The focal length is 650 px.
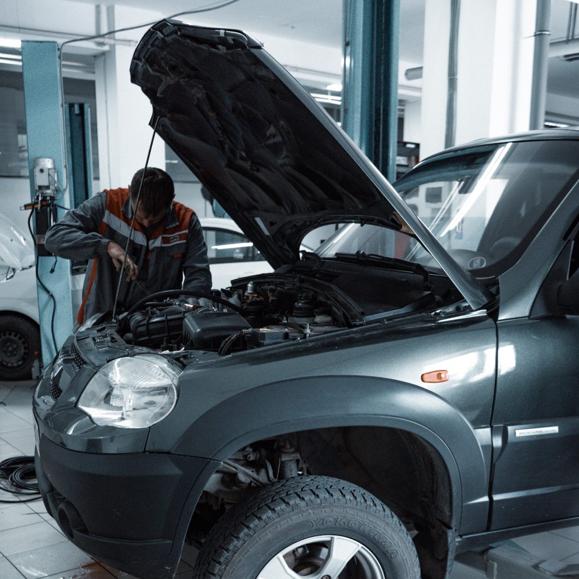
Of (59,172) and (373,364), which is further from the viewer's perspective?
(59,172)

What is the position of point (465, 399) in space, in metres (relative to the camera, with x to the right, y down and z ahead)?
(0.51, 0.32, 1.87)

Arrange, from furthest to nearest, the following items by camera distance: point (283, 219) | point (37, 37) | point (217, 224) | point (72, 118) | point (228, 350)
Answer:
point (37, 37)
point (72, 118)
point (217, 224)
point (283, 219)
point (228, 350)

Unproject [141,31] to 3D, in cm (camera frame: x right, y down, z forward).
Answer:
(-239, -414, 1039)

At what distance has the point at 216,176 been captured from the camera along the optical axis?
3.05 metres

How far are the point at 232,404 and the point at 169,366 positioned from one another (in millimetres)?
237

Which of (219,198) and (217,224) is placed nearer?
(219,198)

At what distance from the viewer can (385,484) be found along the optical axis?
2.18 metres

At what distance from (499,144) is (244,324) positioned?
4.15ft

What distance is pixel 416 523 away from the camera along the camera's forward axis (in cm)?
211

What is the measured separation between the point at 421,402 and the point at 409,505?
0.50 m

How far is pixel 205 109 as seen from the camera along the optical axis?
258cm

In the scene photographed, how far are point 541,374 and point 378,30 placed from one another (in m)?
2.98

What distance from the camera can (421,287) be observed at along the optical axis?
7.30ft

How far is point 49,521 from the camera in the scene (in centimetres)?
309

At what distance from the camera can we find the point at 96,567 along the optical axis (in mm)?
2646

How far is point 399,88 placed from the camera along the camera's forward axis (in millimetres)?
13558

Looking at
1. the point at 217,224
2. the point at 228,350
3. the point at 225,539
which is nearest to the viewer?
the point at 225,539

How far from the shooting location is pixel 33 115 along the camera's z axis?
16.0ft

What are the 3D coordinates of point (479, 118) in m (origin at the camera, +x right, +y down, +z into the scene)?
(1.51, -1.36, 5.13)

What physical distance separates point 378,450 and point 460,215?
39.1 inches

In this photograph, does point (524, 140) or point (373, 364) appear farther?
point (524, 140)

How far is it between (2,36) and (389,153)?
24.8 ft
